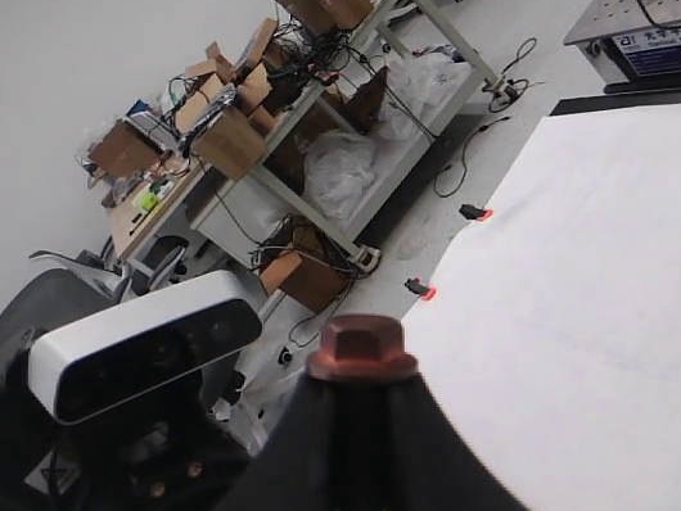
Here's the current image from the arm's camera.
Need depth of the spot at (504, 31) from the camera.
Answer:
Approx. 333 cm.
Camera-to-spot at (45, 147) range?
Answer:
Approx. 414 cm.
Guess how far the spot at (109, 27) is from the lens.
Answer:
Approx. 418 cm.
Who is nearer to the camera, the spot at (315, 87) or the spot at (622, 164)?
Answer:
The spot at (622, 164).
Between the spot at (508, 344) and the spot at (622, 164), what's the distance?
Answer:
Approx. 23 cm.
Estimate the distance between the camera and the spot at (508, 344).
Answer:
Approx. 63 cm.
